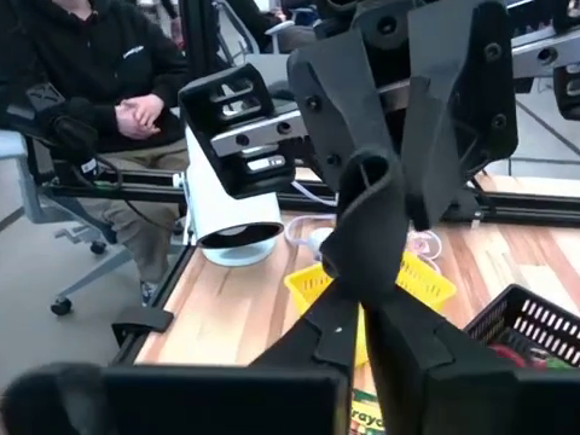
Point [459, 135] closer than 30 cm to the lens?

yes

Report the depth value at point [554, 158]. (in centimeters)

268.5

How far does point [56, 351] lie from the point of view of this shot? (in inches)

57.0

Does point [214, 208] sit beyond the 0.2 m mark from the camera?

yes

